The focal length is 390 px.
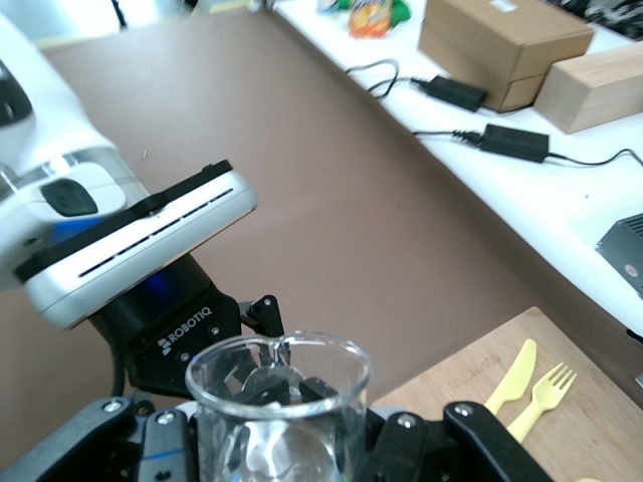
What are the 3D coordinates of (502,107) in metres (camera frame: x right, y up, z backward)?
(0.340, 0.257, -0.735)

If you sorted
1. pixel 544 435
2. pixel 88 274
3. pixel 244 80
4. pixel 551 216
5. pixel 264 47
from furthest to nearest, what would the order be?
pixel 264 47, pixel 244 80, pixel 551 216, pixel 544 435, pixel 88 274

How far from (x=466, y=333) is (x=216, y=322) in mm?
325

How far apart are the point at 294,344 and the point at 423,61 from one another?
87.4 centimetres

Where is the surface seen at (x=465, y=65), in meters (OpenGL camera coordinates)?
(0.284, 0.356, -0.775)

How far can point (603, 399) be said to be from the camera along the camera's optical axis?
39.5 centimetres

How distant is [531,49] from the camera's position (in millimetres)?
655

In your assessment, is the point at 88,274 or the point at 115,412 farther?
the point at 88,274

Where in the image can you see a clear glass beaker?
(278,408)

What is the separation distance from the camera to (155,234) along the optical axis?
0.190m

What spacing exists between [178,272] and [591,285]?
51.0cm

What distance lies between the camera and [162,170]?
0.640 m

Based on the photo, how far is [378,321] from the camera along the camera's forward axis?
46.9cm

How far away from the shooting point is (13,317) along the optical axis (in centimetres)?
47.5

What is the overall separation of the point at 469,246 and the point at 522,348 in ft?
0.528

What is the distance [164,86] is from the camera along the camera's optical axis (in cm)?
79.6

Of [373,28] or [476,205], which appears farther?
[373,28]

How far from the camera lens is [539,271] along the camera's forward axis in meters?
0.512
